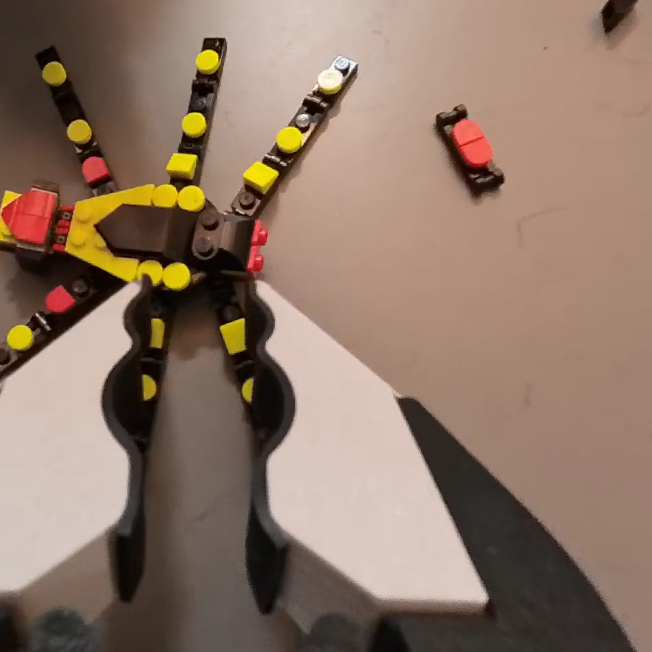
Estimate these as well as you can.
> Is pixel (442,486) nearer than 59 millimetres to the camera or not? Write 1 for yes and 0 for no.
0
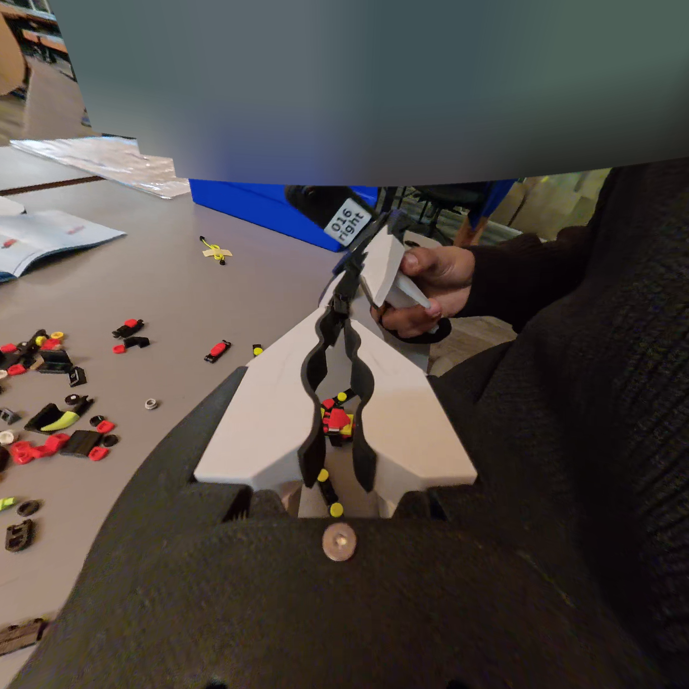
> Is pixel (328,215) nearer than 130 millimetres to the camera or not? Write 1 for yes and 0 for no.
0
